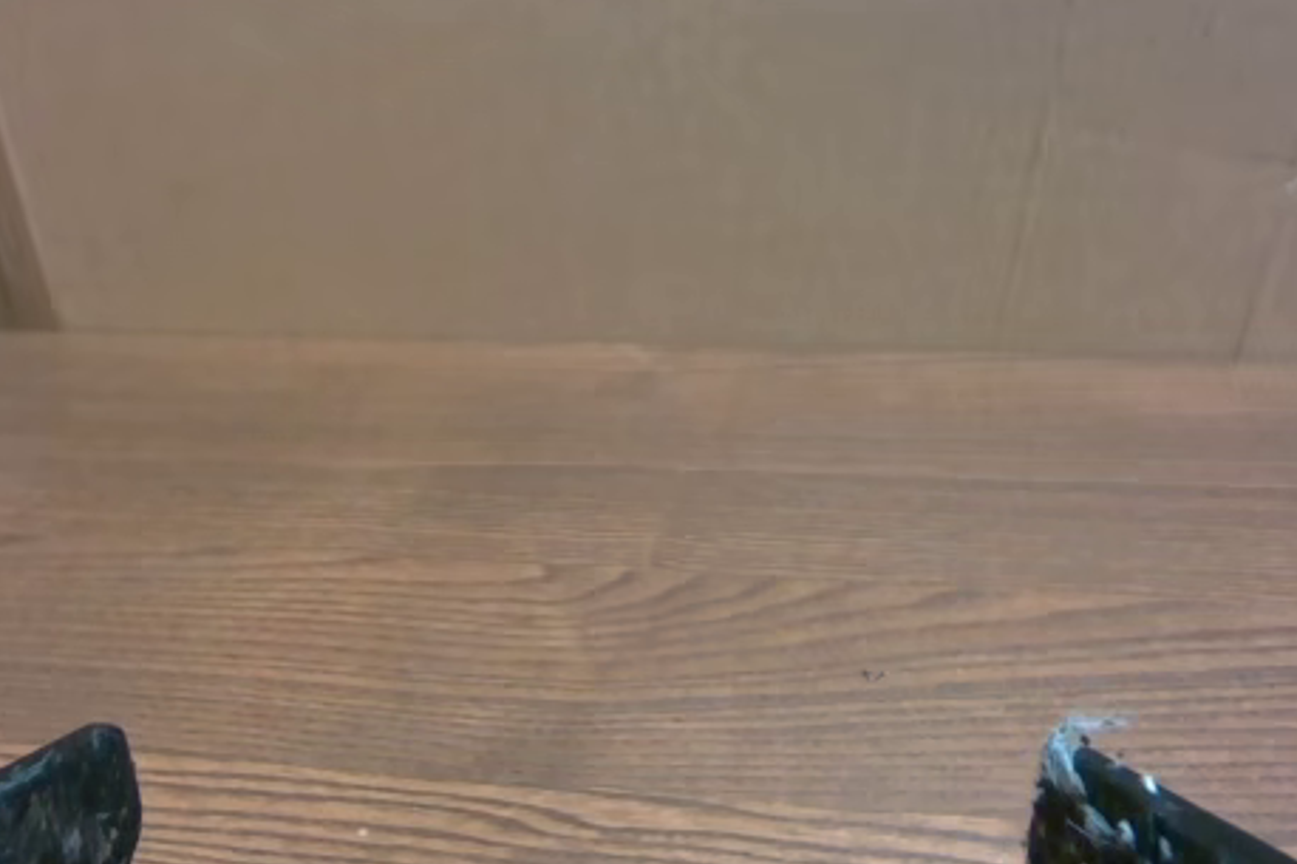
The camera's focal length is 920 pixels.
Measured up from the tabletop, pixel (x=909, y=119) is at 143 mm.
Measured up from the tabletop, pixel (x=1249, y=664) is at 0 mm.
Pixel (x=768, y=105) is 152 mm above the tabletop.
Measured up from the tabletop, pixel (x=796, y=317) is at 19 mm.
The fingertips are 170 mm off the tabletop.
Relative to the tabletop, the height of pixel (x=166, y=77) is 176 mm.
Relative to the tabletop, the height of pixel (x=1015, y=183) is 106 mm.
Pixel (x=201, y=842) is 0 mm above the tabletop.
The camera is 247 mm above the tabletop.
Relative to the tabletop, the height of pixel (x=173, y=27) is 205 mm.
